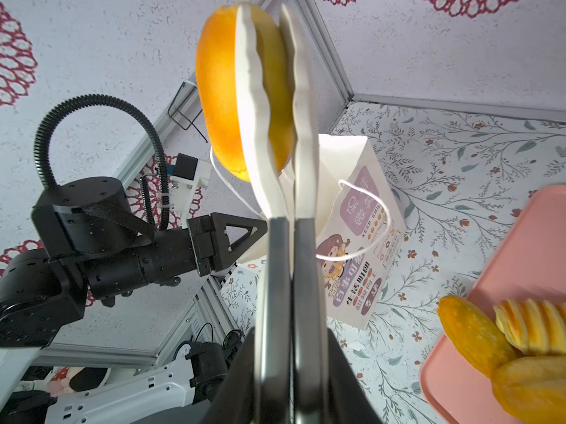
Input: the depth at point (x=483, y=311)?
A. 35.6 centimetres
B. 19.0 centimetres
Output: A
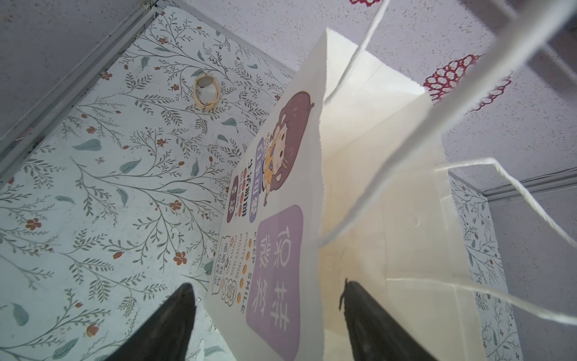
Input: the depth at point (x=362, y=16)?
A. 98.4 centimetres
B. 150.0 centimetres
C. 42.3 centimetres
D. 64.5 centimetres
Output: C
